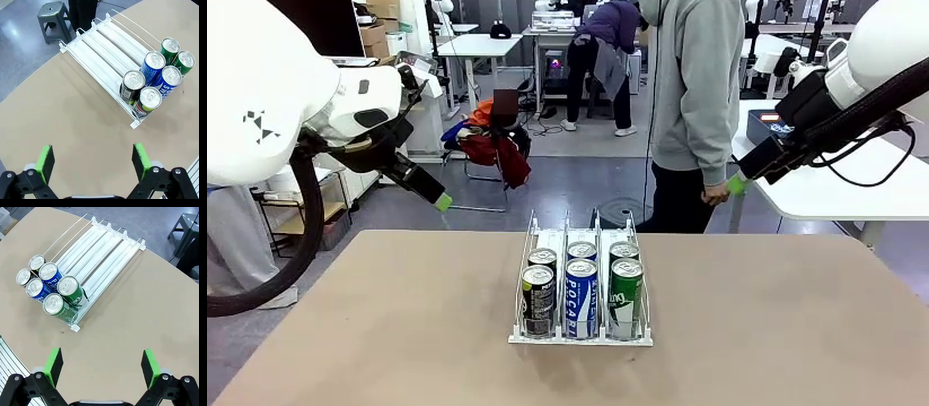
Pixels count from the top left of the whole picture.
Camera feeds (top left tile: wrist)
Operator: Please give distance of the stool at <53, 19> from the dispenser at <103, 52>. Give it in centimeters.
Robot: 113.3 cm
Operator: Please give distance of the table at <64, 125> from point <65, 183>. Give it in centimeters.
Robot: 18.1 cm
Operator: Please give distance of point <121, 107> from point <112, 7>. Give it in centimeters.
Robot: 189.3 cm
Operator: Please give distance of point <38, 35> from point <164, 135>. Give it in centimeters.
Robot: 189.8 cm
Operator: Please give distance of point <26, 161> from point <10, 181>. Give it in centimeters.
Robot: 40.0 cm
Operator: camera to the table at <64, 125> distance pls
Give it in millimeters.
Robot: 441 mm
